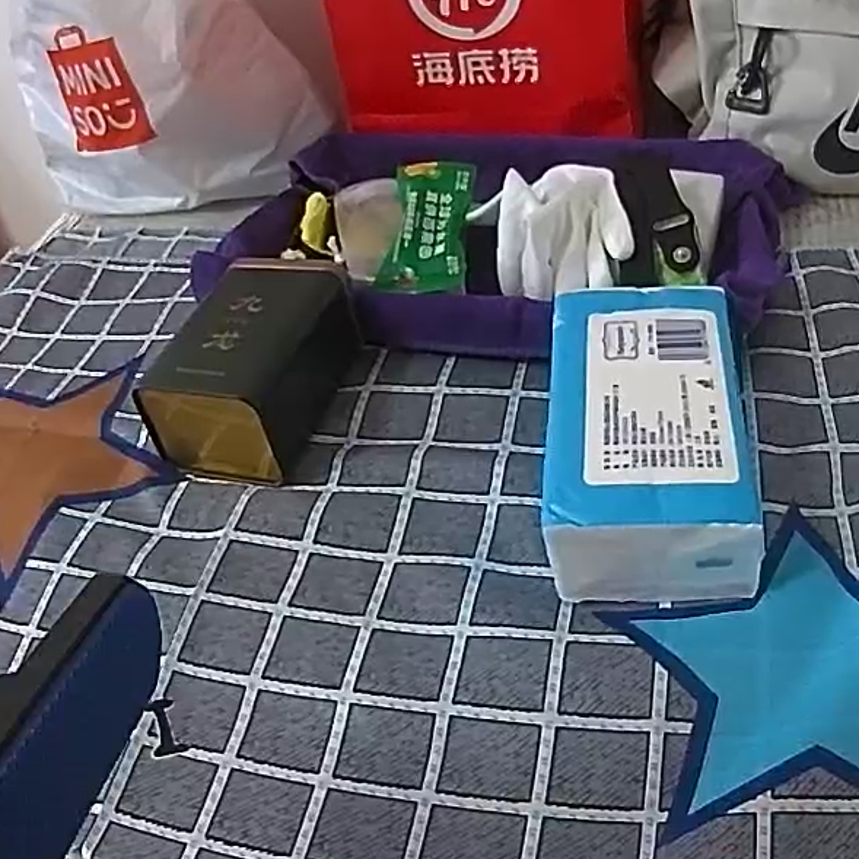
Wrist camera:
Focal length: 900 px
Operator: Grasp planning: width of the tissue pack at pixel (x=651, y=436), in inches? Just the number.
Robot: 3.4
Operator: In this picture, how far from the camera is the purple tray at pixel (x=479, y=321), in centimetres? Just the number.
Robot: 50.3
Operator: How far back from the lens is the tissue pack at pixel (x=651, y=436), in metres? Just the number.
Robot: 0.377
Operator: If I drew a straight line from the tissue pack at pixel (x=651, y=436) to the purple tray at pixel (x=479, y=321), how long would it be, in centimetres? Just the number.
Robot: 15.7
